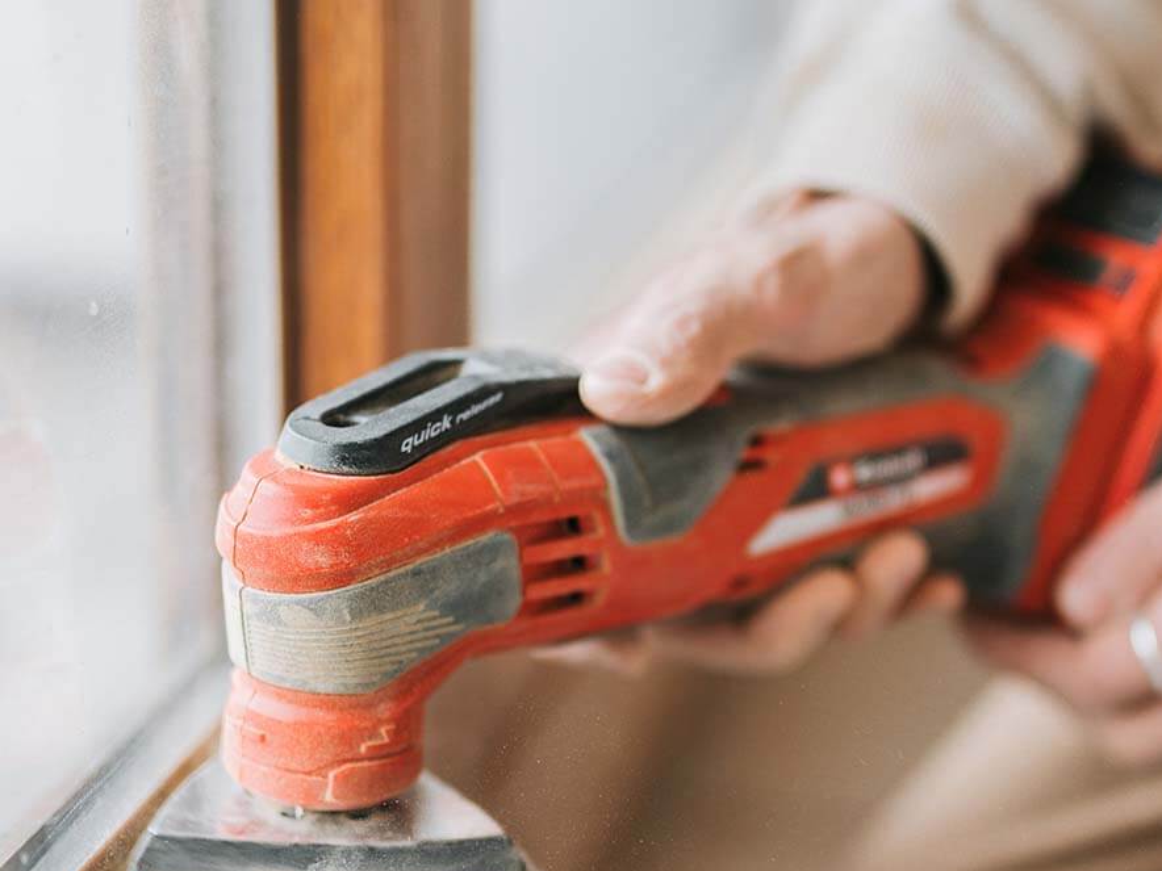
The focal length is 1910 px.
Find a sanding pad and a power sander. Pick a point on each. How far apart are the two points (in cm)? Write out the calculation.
Sanding pad: pixel (326, 848), depth: about 37.9 cm
Power sander: pixel (672, 520), depth: about 42.2 cm
Offset across the image: about 9.4 cm
Depth offset = 42.2 - 37.9 = 4.3 cm
Total distance = sqrt(offset across the image^2 + depth offset^2) = sqrt(9.4^2 + 4.3^2) = 10.3 cm
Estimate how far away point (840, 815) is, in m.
0.441
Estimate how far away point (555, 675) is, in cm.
43.2
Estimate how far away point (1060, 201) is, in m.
0.586
